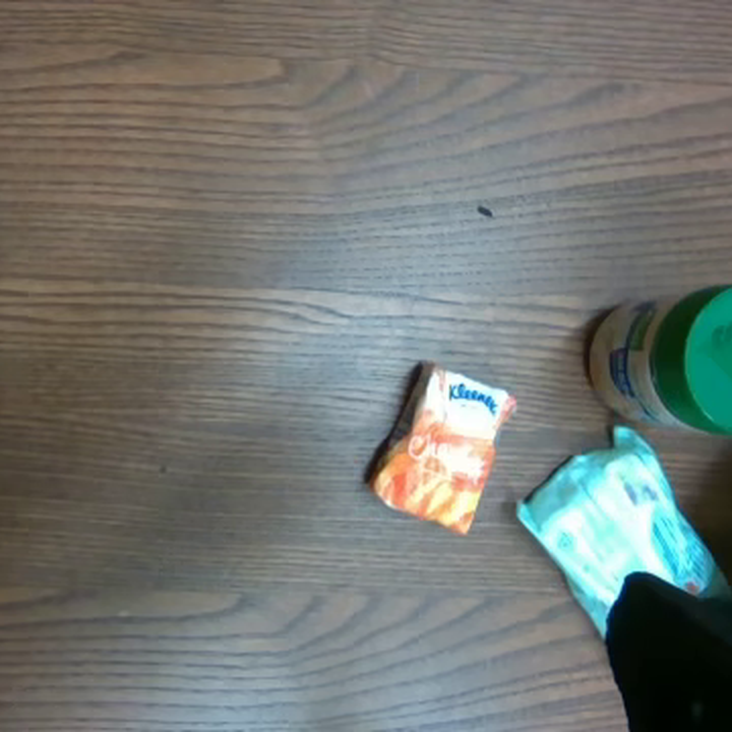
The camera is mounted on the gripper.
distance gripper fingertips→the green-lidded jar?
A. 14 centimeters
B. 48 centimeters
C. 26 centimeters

C.

